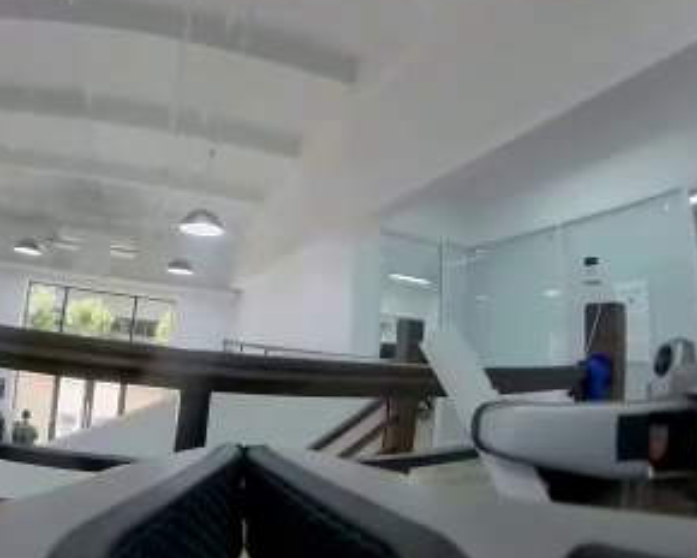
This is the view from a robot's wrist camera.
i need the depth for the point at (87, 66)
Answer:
Roughly 2.846 m.
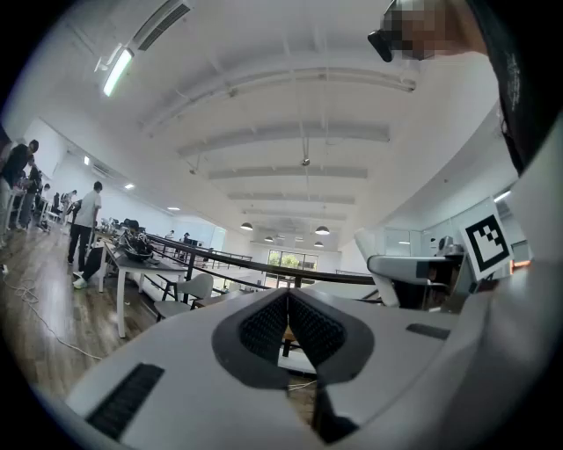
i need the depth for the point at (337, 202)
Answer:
Roughly 4.898 m.
